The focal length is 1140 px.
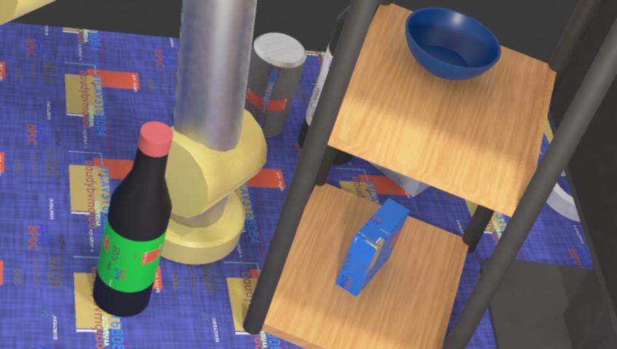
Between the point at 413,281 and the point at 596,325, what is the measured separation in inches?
8.17

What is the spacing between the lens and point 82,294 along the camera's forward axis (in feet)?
3.897

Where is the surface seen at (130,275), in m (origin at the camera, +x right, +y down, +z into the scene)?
(-0.177, 0.100, 1.136)

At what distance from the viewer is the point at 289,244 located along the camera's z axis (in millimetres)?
1117

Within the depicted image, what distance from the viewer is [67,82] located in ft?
4.675

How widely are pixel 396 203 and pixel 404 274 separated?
91 millimetres

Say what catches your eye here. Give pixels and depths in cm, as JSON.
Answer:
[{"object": "bowl", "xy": [450, 43], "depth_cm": 117.4}, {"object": "bottle", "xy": [135, 228], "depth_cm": 109.1}]

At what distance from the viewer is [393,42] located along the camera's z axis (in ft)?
3.814

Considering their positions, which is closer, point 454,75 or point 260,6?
point 454,75

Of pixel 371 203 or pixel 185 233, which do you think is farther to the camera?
pixel 371 203

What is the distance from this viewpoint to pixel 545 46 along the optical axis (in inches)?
126.08

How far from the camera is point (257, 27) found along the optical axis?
2917mm

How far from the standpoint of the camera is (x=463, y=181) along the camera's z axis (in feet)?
3.374

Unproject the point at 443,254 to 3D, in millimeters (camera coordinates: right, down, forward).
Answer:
(160, 94, 1353)

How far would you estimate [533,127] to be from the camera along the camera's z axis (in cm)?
111.7

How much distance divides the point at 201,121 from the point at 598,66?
422 millimetres

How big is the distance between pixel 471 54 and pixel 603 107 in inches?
8.39

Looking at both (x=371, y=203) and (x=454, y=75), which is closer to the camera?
(x=454, y=75)
